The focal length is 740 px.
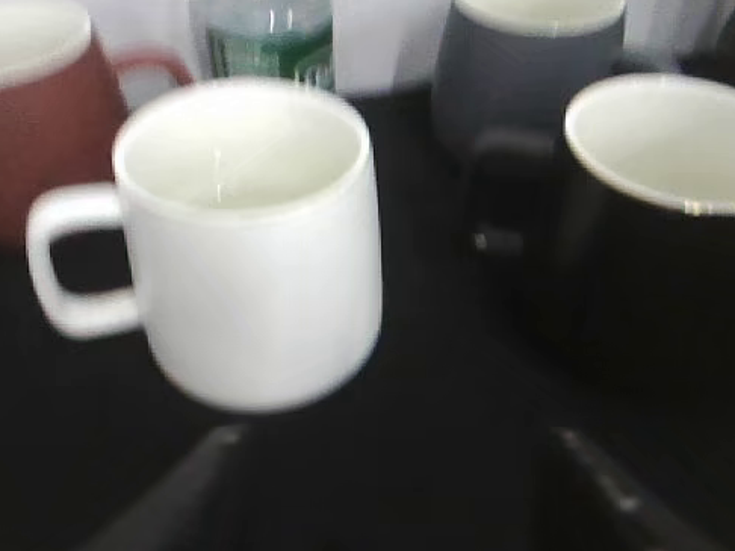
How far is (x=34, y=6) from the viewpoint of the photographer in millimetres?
331

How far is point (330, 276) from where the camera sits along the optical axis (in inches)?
9.13

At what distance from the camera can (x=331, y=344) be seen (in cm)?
24.6

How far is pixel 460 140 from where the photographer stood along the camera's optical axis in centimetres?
36.5

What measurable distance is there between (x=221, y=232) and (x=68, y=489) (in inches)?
3.84

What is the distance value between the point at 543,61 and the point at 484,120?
3.9 cm

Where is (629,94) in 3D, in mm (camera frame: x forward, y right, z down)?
(280, 99, -68)

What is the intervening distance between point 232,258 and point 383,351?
0.08 metres

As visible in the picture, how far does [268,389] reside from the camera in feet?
0.82

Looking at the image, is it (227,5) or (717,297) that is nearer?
(717,297)

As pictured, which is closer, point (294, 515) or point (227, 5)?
point (294, 515)

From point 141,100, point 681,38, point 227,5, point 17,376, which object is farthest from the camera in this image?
point 681,38

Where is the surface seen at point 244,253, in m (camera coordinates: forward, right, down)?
(0.216, -0.036, -0.006)

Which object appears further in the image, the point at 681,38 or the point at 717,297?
the point at 681,38

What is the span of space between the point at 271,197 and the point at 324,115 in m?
0.04

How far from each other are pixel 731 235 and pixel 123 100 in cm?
25.2

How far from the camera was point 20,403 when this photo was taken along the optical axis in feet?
0.86

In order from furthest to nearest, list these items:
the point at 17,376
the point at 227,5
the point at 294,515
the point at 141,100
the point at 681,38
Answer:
the point at 681,38
the point at 141,100
the point at 227,5
the point at 17,376
the point at 294,515

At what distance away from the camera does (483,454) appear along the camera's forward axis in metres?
0.24

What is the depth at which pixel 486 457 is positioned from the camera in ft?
0.80

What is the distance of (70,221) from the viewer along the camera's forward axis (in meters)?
0.24

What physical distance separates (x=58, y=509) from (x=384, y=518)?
100 millimetres

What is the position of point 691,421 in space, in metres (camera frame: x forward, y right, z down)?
(0.255, 0.112, 0.050)
